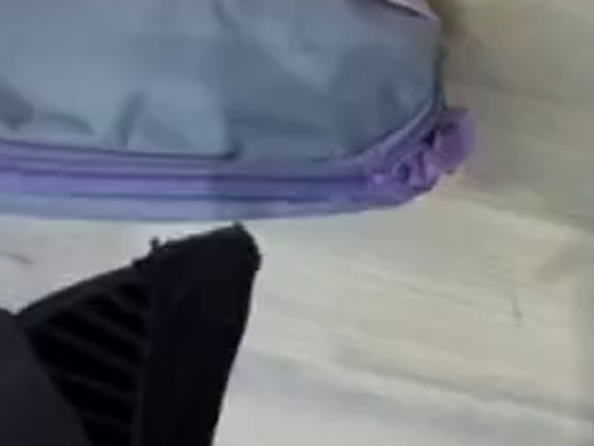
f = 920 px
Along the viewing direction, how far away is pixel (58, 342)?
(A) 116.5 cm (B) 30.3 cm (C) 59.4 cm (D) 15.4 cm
(D) 15.4 cm
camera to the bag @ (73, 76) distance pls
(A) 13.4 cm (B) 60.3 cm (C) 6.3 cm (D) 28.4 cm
(D) 28.4 cm
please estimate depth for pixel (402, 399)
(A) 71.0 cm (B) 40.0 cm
(B) 40.0 cm
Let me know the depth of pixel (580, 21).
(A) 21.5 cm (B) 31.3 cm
(B) 31.3 cm
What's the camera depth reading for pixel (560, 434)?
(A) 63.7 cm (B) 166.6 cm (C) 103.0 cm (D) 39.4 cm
(D) 39.4 cm
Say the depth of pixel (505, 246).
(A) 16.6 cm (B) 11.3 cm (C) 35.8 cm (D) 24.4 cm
(C) 35.8 cm
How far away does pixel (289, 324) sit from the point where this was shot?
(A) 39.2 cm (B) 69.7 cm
(A) 39.2 cm
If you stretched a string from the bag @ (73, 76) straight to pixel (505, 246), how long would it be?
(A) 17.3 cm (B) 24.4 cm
(A) 17.3 cm
